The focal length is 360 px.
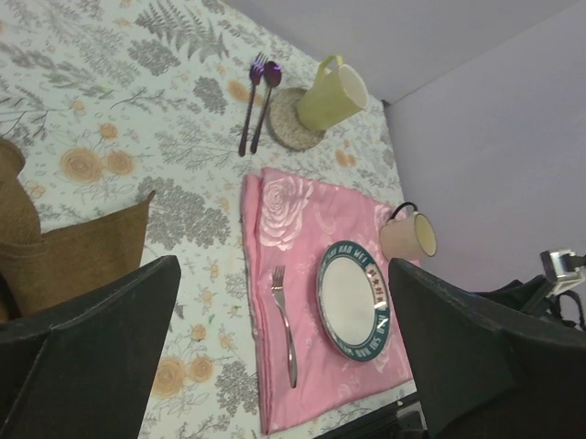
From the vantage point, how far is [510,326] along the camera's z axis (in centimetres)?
7.7

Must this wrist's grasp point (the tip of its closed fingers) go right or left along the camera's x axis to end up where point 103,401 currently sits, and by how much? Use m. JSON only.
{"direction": "left", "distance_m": 0.045}

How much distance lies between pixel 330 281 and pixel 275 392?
202mm

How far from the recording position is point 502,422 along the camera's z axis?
0.074 metres

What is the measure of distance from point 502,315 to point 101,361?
10.0 centimetres

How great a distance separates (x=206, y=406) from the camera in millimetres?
393

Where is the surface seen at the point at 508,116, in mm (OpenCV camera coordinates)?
(492, -235, 784)

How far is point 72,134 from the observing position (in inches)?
14.77

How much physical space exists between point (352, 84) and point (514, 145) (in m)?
0.410

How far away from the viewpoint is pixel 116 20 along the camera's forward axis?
0.454 metres

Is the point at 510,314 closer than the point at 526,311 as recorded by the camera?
Yes

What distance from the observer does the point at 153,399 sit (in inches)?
14.05

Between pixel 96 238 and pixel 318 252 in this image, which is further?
pixel 318 252

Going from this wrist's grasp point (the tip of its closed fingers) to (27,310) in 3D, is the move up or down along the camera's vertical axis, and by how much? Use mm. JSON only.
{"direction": "down", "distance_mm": 46}

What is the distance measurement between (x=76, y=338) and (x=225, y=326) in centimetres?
37.5

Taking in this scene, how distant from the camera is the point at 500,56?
81.3cm

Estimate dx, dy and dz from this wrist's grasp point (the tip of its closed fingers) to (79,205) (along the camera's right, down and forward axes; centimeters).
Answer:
(-20.7, -3.6, 21.1)

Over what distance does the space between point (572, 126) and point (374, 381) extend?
2.052ft

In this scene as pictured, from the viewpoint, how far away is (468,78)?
2.819 ft

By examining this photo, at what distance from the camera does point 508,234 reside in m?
0.753

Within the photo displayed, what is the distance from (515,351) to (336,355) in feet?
1.689

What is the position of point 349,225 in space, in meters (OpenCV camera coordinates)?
(0.118, 0.005, 0.667)

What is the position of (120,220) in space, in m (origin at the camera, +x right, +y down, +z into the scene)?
(-0.164, -0.002, 0.355)

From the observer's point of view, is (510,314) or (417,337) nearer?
(510,314)

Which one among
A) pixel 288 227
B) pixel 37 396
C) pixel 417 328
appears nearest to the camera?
pixel 37 396

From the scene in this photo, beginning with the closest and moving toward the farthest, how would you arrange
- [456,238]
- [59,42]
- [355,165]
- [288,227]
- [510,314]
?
[510,314] < [59,42] < [288,227] < [355,165] < [456,238]

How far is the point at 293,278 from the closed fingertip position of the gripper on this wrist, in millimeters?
395
